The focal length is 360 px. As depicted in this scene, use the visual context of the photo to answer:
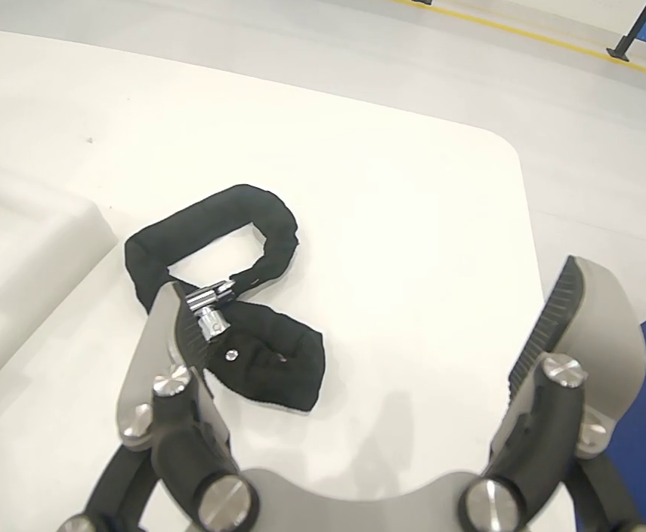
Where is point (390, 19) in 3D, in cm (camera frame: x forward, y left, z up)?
(221.6, -44.5, 160.1)

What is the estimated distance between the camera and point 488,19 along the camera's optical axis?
236.5cm

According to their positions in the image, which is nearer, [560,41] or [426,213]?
[426,213]

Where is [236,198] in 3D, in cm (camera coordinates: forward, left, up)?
(32.6, 7.3, 6.3)

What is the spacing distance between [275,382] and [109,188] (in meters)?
0.258

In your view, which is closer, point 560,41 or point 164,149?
point 164,149

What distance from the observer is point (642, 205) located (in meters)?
1.356

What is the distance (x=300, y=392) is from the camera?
0.239 m

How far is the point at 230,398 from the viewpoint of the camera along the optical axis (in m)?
0.257

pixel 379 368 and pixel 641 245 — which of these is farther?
pixel 641 245

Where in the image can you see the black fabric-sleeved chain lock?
[273, 232]

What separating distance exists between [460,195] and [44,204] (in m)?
0.391

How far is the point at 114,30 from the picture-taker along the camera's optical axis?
1.840 meters

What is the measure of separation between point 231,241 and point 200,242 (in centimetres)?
2.7

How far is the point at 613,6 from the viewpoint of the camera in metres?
2.065

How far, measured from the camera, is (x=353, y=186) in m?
0.385

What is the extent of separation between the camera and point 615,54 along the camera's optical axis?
227.4cm

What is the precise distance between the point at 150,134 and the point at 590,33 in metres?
3.123
